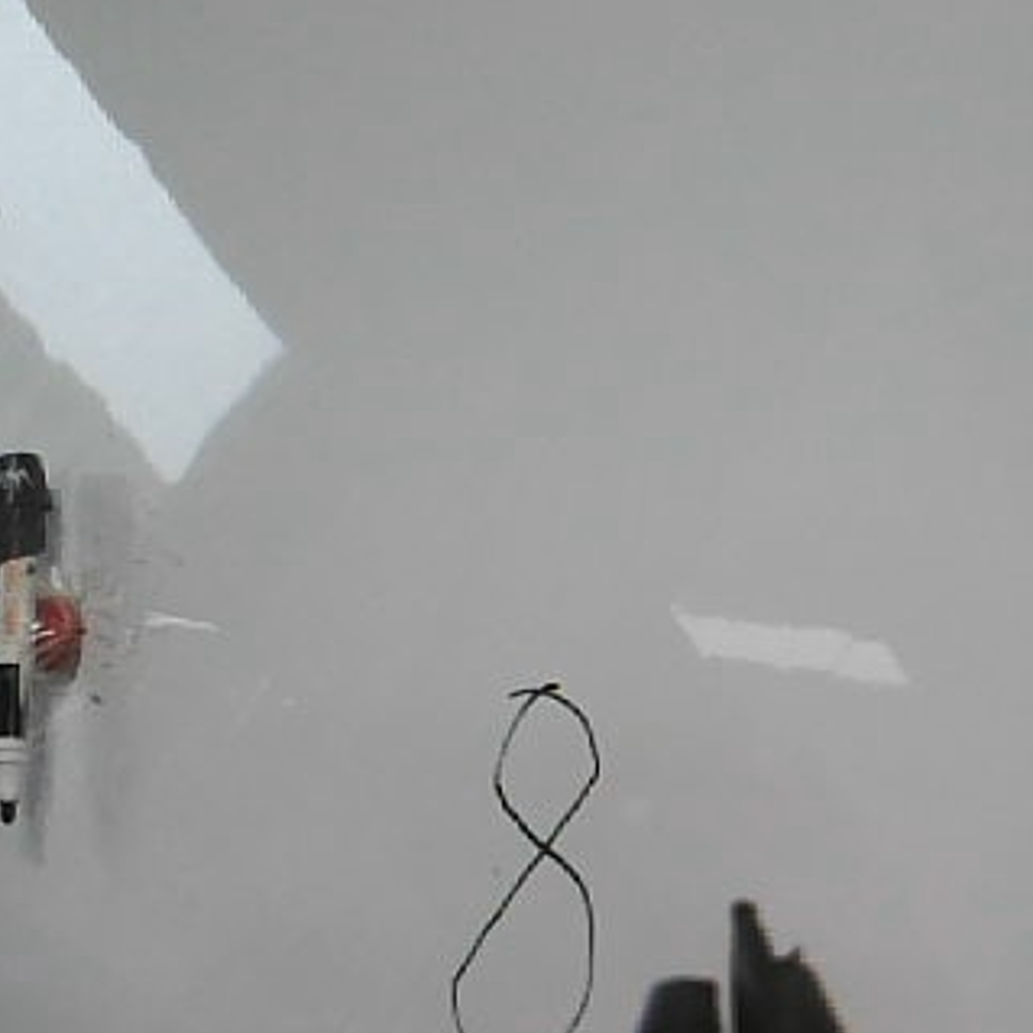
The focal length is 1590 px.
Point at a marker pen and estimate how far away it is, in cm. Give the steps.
Pixel: (21, 500)
Edge pixels: (17, 454), (17, 807)
Apparent size = 807 - 454 = 353 px
Actual size ≈ 13.3 cm
Depth = focal length * actual size / apparent size = 1590 * 13.3 / 353 = 59.9 cm
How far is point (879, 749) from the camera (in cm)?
42.1
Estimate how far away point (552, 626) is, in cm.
48.9
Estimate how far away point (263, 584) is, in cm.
56.2
